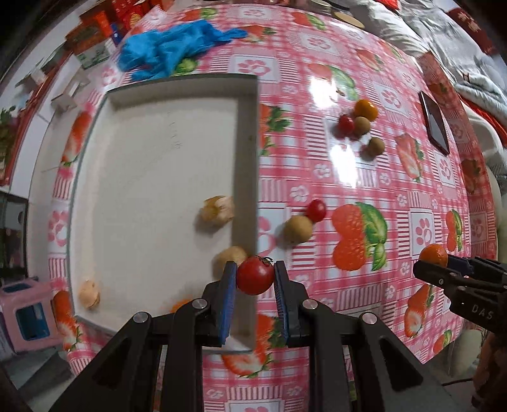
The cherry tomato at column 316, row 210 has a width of 2.1 cm.
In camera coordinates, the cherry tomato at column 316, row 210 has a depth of 18.8 cm.
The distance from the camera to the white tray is 19.6 cm.
